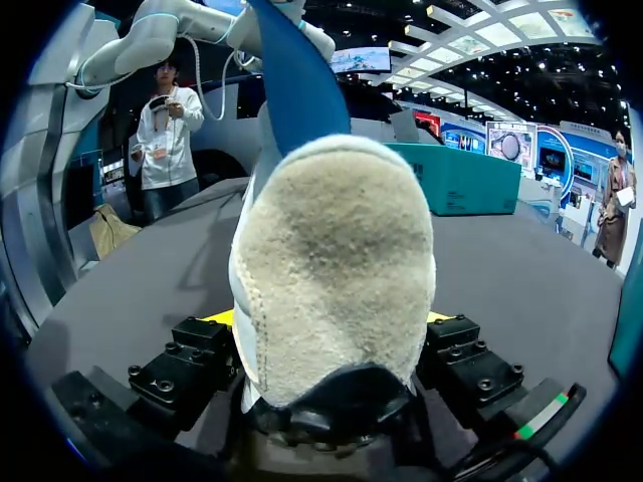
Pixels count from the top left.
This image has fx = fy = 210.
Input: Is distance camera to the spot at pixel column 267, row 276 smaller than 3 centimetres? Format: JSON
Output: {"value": false}
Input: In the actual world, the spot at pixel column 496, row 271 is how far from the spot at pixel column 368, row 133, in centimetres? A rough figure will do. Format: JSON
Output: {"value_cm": 259}
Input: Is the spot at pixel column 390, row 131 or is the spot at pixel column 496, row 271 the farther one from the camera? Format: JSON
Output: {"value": "spot at pixel column 390, row 131"}
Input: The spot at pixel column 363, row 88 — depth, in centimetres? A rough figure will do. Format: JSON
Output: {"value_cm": 224}
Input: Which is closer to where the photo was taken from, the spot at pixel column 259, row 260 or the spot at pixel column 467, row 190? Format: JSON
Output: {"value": "spot at pixel column 259, row 260"}
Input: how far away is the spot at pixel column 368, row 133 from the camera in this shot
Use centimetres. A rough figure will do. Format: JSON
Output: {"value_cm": 243}
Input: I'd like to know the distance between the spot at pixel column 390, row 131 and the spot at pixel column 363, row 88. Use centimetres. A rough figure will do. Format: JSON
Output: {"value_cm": 66}
